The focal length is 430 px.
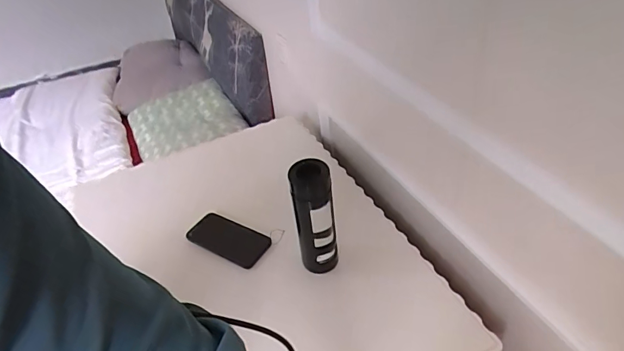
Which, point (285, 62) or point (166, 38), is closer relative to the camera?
point (285, 62)

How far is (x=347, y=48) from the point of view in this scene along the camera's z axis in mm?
943

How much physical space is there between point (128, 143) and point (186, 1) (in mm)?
927

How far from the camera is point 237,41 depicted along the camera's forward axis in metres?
1.584

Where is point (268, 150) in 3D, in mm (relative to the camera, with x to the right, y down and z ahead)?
(-124, -72, 1232)

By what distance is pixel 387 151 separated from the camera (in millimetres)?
1039

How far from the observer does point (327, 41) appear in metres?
1.054

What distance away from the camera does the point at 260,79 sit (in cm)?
156.2

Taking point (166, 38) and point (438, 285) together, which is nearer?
point (438, 285)

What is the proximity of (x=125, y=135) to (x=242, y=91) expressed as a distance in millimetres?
514

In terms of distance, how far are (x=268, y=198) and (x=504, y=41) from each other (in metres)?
0.781

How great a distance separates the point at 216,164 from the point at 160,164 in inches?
9.81

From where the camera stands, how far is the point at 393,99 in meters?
0.880

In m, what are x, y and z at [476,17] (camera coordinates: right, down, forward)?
(0.205, -0.198, 0.542)

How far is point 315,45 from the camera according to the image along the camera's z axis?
1144 mm

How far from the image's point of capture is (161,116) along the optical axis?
179.8 centimetres

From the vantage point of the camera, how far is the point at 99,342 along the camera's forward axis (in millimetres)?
216

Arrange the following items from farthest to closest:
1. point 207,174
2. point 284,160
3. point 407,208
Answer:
point 207,174, point 284,160, point 407,208

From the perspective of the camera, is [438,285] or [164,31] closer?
[438,285]

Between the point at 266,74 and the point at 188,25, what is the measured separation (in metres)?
0.929

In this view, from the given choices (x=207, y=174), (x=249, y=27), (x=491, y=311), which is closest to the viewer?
(x=491, y=311)

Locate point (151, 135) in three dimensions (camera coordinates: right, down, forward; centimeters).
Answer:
(-62.3, -15.6, 169.2)

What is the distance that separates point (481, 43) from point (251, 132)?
0.782 m
